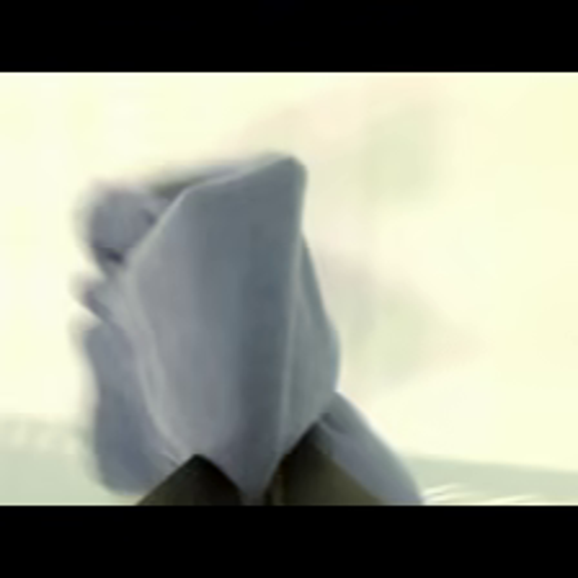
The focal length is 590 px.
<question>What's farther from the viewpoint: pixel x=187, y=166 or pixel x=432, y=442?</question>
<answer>Pixel x=187, y=166.</answer>
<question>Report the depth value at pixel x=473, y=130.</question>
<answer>Approximately 28.7 centimetres.</answer>
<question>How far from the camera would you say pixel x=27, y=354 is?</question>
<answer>Approximately 47.5 centimetres.</answer>
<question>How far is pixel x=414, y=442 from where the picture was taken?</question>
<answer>Approximately 31.3 centimetres.</answer>
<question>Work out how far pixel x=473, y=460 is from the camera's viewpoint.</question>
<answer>Approximately 29.7 centimetres.</answer>
